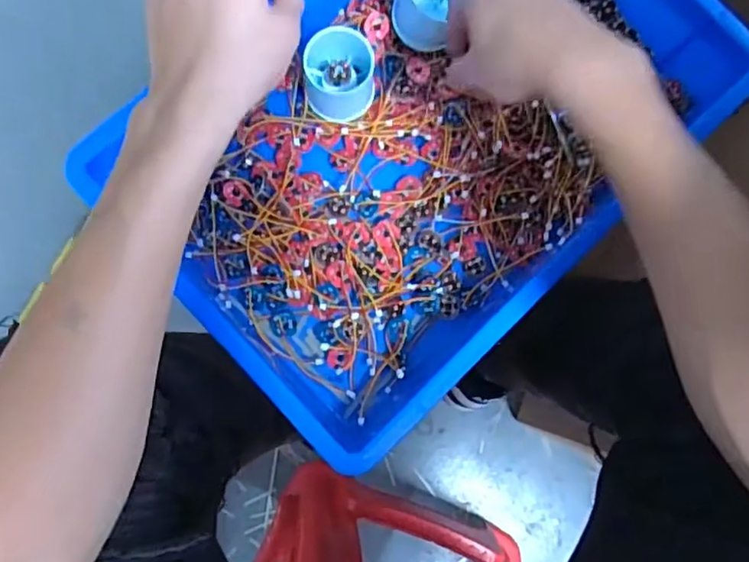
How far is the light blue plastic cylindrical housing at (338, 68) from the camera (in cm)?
47.3
